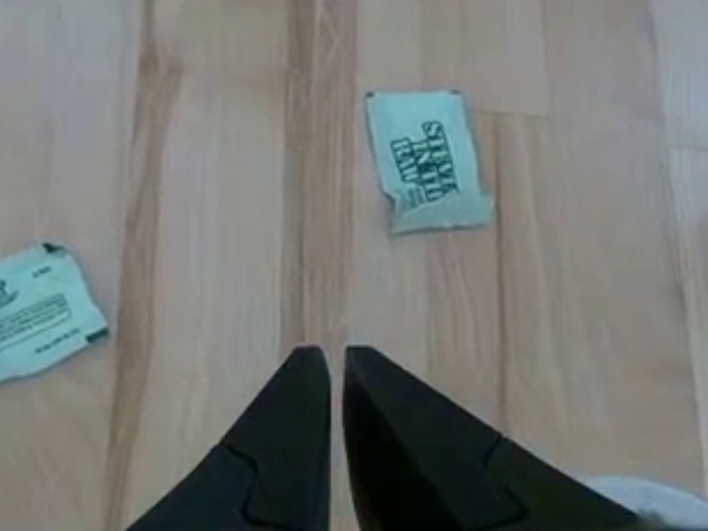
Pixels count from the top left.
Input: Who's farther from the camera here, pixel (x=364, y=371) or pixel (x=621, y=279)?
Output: pixel (x=621, y=279)
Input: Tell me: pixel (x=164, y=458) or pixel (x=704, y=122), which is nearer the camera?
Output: pixel (x=164, y=458)
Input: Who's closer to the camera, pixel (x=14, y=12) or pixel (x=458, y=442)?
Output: pixel (x=458, y=442)
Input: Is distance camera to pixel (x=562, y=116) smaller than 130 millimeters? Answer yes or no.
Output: No.
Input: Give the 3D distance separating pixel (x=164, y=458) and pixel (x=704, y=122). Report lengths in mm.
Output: 222
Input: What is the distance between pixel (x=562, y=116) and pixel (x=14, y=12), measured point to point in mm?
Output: 184
